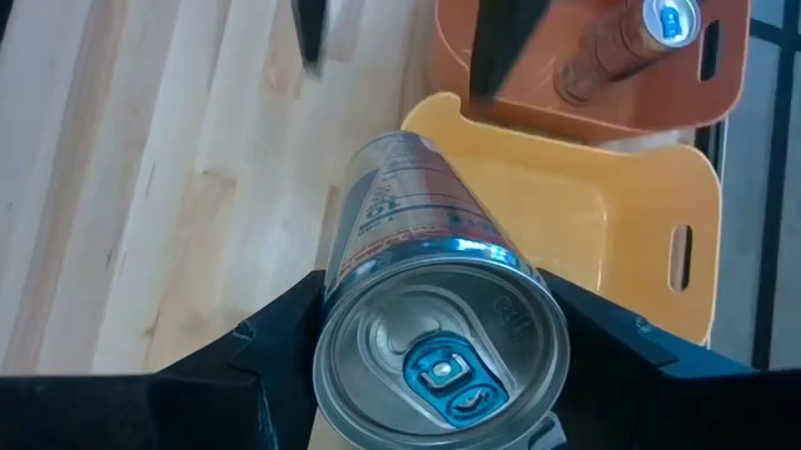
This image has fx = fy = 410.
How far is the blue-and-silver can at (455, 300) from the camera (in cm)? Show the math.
True size ≈ 4.6 cm
Opposite edges: (325, 282), (563, 316)
Apparent size = √((563 − 325)² + (316 − 282)²) = 240 px
Depth = focal length × true size ÷ apparent size = 410 × 4.6 ÷ 240 = 7.9 cm
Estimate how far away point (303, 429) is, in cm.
7.8
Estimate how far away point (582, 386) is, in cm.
7.7
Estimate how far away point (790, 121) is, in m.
1.499
